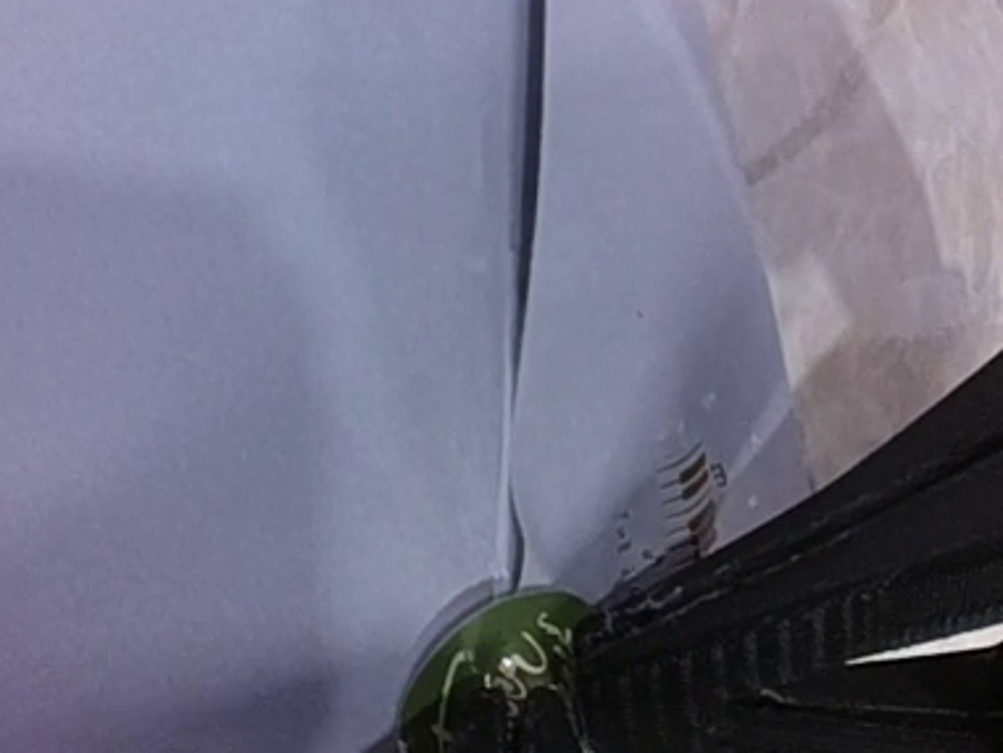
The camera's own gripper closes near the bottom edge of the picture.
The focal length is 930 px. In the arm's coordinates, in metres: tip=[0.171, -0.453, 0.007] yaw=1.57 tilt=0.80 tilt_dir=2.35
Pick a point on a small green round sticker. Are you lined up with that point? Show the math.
Small green round sticker: pixel (483, 656)
Spot straight below the gripper: (494, 714)
Offset right in the image ≈ -0.003 m
Offset up in the image ≈ 0.008 m
Image right, in the arm's axes = (cos(yaw), sin(yaw)) = (cos(1.57), sin(1.57)) = (0.001, 1.000)
Image up, in the arm's axes = (-sin(yaw), cos(yaw)) = (-1.000, 0.001)
Move = offset right × image right + offset up × image up = -0.003 × (0.001, 1.000) + 0.008 × (-1.000, 0.001) = (-0.008, -0.003) m
New position = tip + move = (0.171, -0.453) + (-0.008, -0.003) = (0.163, -0.456) m
Length of the move = √((-0.008)² + (-0.003)²) = 0.009 m
Lined up (within 0.02 m)? 0.009 < 0.02, so yes
